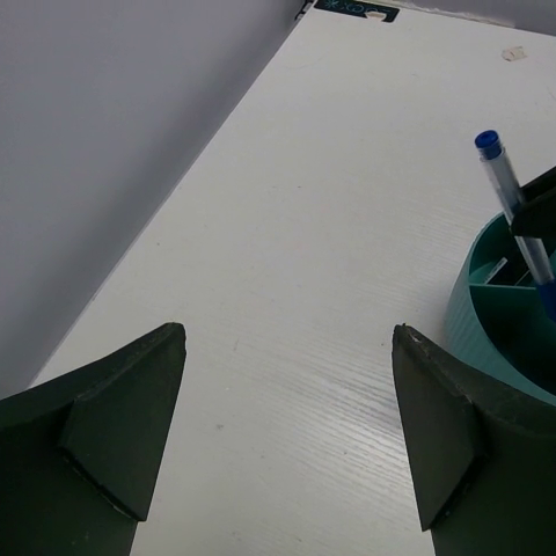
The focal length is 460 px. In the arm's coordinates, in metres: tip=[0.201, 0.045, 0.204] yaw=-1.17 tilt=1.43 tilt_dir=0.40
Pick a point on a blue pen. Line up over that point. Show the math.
Blue pen: pixel (495, 161)
Where the gripper would land: (302, 452)
Gap right in the picture ≈ 0.076 m
Gap up in the picture ≈ 0.062 m
Picture right, in the arm's axes = (cos(yaw), sin(yaw)) = (cos(-1.17), sin(-1.17)) = (0.390, -0.921)
Picture up, in the arm's axes = (-sin(yaw), cos(yaw)) = (0.921, 0.390)
Move = gap right * picture right + gap up * picture up = 0.076 * (0.390, -0.921) + 0.062 * (0.921, 0.390) = (0.087, -0.046) m
New position = tip + move = (0.201, 0.045) + (0.087, -0.046) = (0.288, -0.001) m
Length of the move = sqrt(0.087^2 + (-0.046)^2) = 0.098 m
Lined up to begin with (within 0.02 m)? 0.098 >= 0.02, so no
